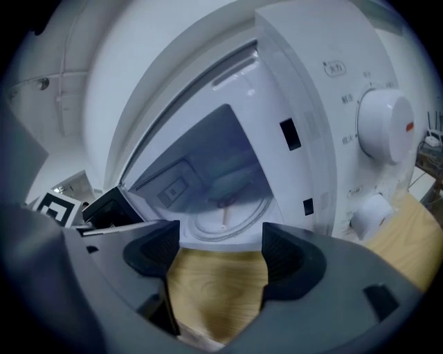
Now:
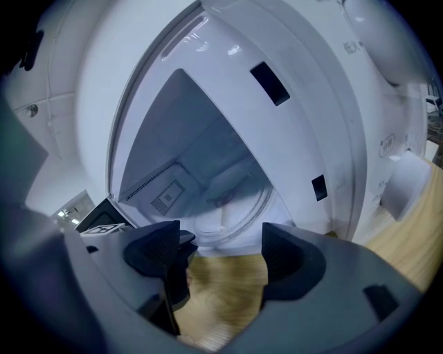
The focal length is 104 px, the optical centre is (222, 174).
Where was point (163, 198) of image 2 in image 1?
[168, 191]
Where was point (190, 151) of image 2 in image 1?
[199, 151]
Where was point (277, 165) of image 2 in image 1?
[282, 188]
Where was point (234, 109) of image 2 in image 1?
[262, 147]
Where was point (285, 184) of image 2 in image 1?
[284, 201]
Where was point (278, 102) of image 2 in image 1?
[292, 148]
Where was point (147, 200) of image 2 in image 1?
[154, 192]
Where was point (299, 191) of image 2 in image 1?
[293, 207]
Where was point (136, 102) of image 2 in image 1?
[178, 115]
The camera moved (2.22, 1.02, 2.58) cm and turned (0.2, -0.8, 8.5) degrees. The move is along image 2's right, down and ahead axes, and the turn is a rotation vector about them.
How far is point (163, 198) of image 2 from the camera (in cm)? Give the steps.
In image 1: (168, 191)
Lens distortion: too large to triangulate
Estimated depth ≈ 30.6 cm
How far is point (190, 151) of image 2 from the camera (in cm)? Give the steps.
In image 1: (199, 151)
Lens distortion: small
With the camera's turn undone = (199, 151) rotated by (-0.2, 0.8, -8.5) degrees = (197, 155)
Disparity in x = 197 − 190 = 7 px, too small to triangulate
Estimated depth ≈ 37.8 cm
